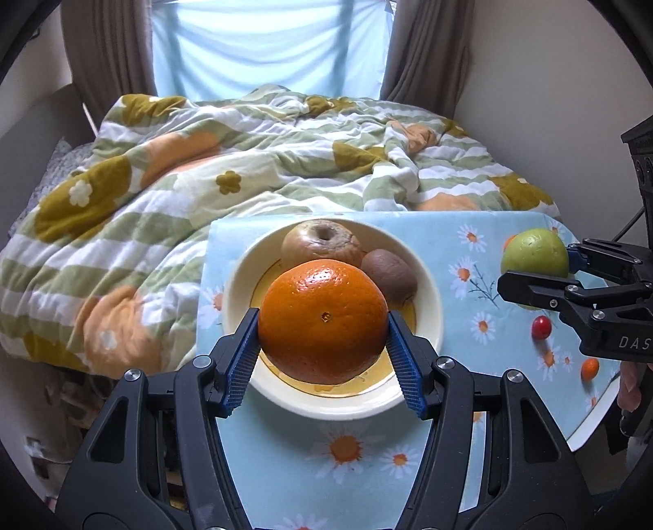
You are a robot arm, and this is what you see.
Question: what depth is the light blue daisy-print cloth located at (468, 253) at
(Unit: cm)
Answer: Depth: 30.5 cm.

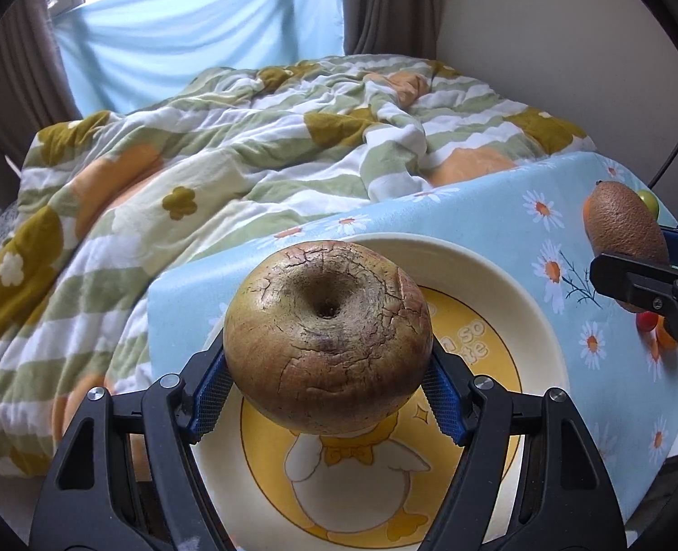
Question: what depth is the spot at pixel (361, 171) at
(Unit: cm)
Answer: Depth: 45.4 cm.

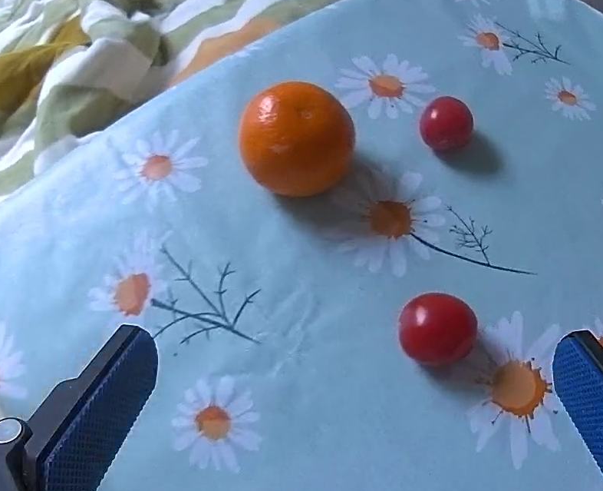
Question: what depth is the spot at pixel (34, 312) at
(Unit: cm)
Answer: Depth: 21.5 cm.

